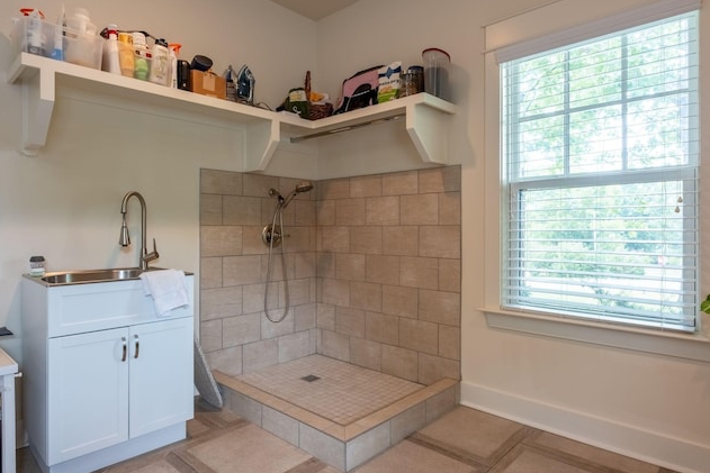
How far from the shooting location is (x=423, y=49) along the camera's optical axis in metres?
2.97

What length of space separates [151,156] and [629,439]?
296 cm

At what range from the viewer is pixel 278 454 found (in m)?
2.21

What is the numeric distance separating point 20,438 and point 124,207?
1.26 m

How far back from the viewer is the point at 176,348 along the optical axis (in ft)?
7.62

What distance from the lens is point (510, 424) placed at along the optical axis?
2.53 meters

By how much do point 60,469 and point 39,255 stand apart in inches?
40.2

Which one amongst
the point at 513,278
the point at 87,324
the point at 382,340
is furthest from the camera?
the point at 382,340

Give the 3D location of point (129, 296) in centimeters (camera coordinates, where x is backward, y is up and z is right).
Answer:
(-216, -28, -106)

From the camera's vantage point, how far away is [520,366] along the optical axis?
256 cm

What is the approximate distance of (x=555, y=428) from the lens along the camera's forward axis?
2425 mm

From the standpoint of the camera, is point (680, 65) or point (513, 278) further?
point (513, 278)

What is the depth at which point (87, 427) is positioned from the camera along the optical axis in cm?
203

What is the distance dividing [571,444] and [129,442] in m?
2.17

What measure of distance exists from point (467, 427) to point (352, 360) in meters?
1.09

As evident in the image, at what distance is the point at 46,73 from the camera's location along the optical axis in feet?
6.60

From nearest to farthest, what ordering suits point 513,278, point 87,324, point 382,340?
point 87,324 → point 513,278 → point 382,340

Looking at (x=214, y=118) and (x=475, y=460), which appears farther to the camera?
(x=214, y=118)

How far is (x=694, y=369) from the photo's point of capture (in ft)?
6.68

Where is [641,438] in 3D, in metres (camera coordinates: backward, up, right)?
(-2.16, -0.96, 1.35)

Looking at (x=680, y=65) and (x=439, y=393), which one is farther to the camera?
(x=439, y=393)

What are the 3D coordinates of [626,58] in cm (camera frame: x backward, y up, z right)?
(-221, 85, 130)

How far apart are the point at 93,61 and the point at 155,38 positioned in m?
0.63
